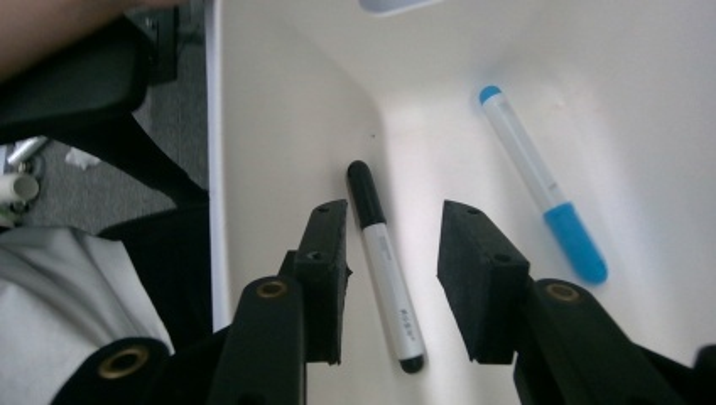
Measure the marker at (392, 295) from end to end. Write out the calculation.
True span ≈ 13.2 cm
Edge pixels: (351, 164), (416, 370)
Apparent span = √((416 − 351)² + (370 − 164)²) = 216 px
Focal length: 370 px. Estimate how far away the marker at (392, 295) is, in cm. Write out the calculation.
Distance = focal length × true span / apparent span = 370 × 13.2 / 216 = 22.6 cm
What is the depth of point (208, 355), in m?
0.06
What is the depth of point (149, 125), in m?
1.16
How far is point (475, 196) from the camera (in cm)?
23.2
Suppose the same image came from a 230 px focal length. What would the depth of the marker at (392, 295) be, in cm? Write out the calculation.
Distance = focal length × true span / apparent span = 230 × 13.2 / 216 = 14.1 cm
